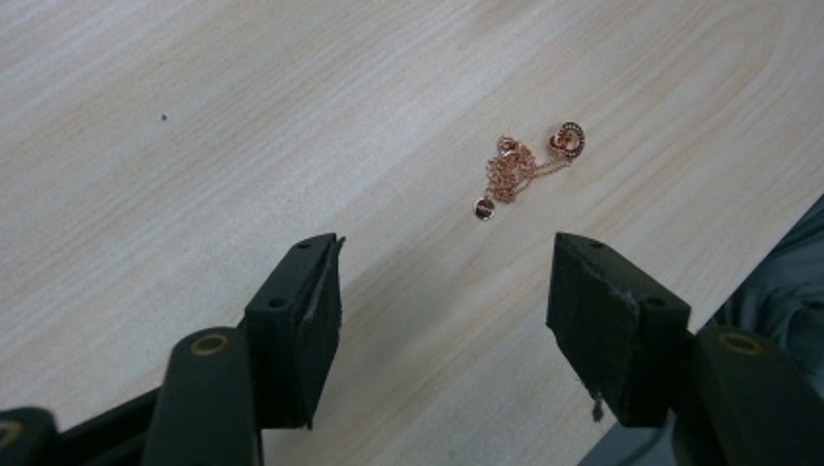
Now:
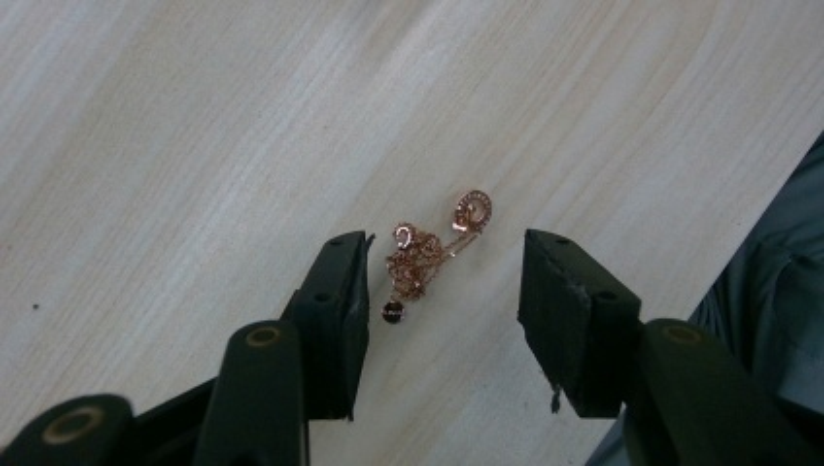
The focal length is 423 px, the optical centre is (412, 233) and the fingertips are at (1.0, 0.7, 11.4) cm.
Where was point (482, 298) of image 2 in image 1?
[564, 219]
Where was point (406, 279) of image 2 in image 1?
[502, 182]
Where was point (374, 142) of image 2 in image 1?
[495, 68]
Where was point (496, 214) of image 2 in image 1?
[586, 151]
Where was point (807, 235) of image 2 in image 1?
[813, 290]
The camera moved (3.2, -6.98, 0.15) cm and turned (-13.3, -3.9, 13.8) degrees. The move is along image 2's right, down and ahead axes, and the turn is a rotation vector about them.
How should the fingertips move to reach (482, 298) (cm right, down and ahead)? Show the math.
Same point in image 1: (564, 219)
Lens distortion: small
Corrected for the turn = (564, 219) rotated by (13.3, 3.9, -13.8) degrees = (585, 74)
Disparity in y = 74 − 298 = -224 px
Pixels from centre = 74 − 233 = -159 px
Depth = (focal length × move down − pixels from centre × move ahead) ÷ disparity = (423 × (-6.98) − (-159) × 0.15) ÷ (-224) = (-2952.54 − (-23.85)) ÷ (-224) = -2928.69 ÷ (-224) = 13.1 cm
Right of the camera = (x − centre x) × depth ÷ focal length = (482 − 412) × 13.1 ÷ 423 = 2.2 cm
Down from the camera = (y − centre y) × depth ÷ focal length = (298 − 233) × 13.1 ÷ 423 = 2.0 cm
From the fingertips = (right, down, depth) − fingertips = (2.2, 2.0, 13.1) − (1.0, 0.7, 11.4) = (1.2, 1.3, 1.7) cm
Between the fingers? maybe
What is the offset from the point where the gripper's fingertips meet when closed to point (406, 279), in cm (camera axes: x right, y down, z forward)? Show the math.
Same point in image 1: (502, 182)
Lens distortion: small
Corrected for the turn = (502, 182) rotated by (13.3, 3.9, -13.8) degrees = (511, 51)
Disparity in y = 51 − 279 = -228 px
Pixels from centre = 51 − 233 = -182 px
Depth = (focal length × move down − pixels from centre × move ahead) ÷ disparity = (423 × (-6.98) − (-182) × 0.15) ÷ (-228) = (-2952.54 − (-27.3)) ÷ (-228) = -2925.24 ÷ (-228) = 12.8 cm
Right of the camera = (x − centre x) × depth ÷ focal length = (406 − 412) × 12.8 ÷ 423 = -0.2 cm
Down from the camera = (y − centre y) × depth ÷ focal length = (279 − 233) × 12.8 ÷ 423 = 1.4 cm
From the fingertips = (right, down, depth) − fingertips = (-0.2, 1.4, 12.8) − (1.0, 0.7, 11.4) = (-1.2, 0.7, 1.4) cm
Between the fingers? maybe
